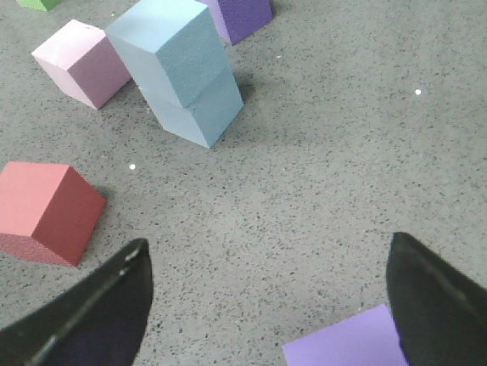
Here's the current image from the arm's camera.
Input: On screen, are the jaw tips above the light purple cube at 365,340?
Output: yes
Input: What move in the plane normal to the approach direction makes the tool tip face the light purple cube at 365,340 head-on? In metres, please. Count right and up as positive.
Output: (0.047, -0.099)
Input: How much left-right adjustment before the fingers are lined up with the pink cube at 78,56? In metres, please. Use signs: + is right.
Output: -0.192
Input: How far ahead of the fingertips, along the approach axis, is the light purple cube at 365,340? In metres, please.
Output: 0.075
